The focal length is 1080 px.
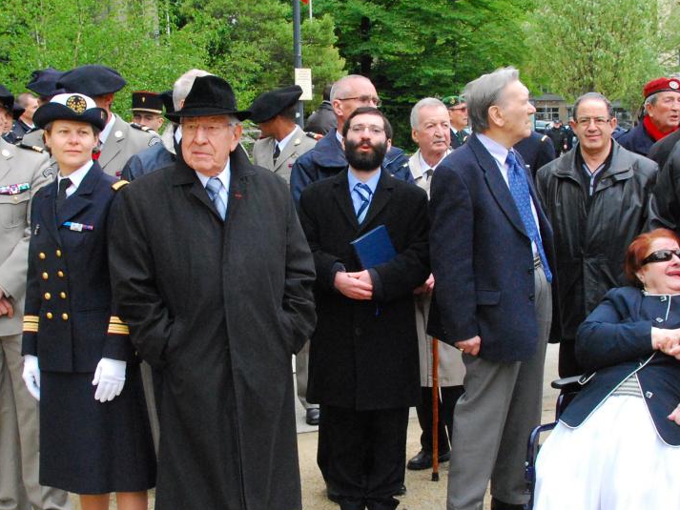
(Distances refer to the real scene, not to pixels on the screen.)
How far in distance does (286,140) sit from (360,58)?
93.2 ft

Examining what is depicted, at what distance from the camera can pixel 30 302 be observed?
4462 mm

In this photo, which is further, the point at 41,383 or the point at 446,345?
the point at 446,345

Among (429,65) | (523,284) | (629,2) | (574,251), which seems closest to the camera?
(523,284)

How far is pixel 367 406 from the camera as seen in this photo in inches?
202

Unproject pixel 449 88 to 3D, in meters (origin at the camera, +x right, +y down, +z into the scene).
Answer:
(3.43, -5.26, 34.80)

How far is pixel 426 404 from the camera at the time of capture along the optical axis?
632 cm

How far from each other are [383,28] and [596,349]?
1203 inches

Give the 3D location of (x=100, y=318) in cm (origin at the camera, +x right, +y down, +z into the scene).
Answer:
(-97, 26, 431)

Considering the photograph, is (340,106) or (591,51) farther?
(591,51)

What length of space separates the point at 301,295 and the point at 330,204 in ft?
3.73

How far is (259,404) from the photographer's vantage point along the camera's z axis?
13.4ft

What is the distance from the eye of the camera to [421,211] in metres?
5.32

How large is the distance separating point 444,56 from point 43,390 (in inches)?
1230

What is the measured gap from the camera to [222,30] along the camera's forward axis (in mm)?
22904

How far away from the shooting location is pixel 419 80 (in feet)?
112

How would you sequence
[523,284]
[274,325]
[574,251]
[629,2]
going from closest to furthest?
[274,325] < [523,284] < [574,251] < [629,2]

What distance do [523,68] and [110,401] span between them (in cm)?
3353

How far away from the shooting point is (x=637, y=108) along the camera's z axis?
3364 cm

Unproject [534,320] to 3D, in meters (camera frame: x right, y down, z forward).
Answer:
(0.89, 0.30, 5.05)

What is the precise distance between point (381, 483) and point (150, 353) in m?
1.69

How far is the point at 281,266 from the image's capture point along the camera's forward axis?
13.8 feet
